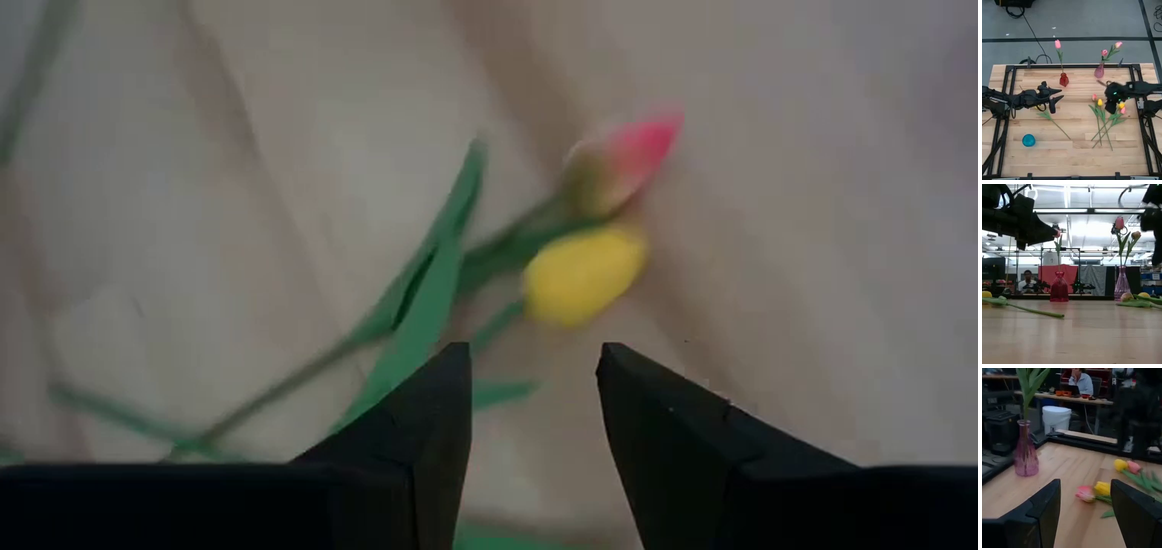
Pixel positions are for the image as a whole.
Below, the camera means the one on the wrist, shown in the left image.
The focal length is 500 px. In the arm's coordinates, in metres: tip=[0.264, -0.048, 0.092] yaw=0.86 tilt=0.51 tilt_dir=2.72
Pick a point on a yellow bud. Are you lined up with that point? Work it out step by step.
Yellow bud: at (579, 276)
Going straight down, the gripper lands at: (558, 353)
Offset right in the picture ~ 0.009 m
Offset up in the picture ~ 0.028 m
Picture right, in the arm's axes = (cos(yaw), sin(yaw)) = (cos(0.86), sin(0.86)) = (0.652, 0.758)
Picture up, in the arm's axes = (-sin(yaw), cos(yaw)) = (-0.758, 0.652)
Move = offset right * picture right + offset up * picture up = 0.009 * (0.652, 0.758) + 0.028 * (-0.758, 0.652) = (-0.015, 0.025) m
Target = tip + move = (0.264, -0.048) + (-0.015, 0.025) = (0.249, -0.023) m
Length of the move = sqrt((-0.015)**2 + 0.025**2) = 0.029 m
Lined up (within 0.02 m)? 0.029 >= 0.02, so no
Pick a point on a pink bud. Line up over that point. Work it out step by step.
Pink bud: at (625, 156)
Going straight down, the gripper lands at: (558, 353)
Offset right in the picture ~ 0.028 m
Offset up in the picture ~ 0.077 m
Picture right, in the arm's axes = (cos(yaw), sin(yaw)) = (cos(0.86), sin(0.86)) = (0.652, 0.758)
Picture up, in the arm's axes = (-sin(yaw), cos(yaw)) = (-0.758, 0.652)
Move = offset right * picture right + offset up * picture up = 0.028 * (0.652, 0.758) + 0.077 * (-0.758, 0.652) = (-0.040, 0.071) m
Target = tip + move = (0.264, -0.048) + (-0.040, 0.071) = (0.224, 0.023) m
Length of the move = sqrt((-0.040)**2 + 0.071**2) = 0.081 m
Lined up to begin with (within 0.02 m)? 0.081 >= 0.02, so no
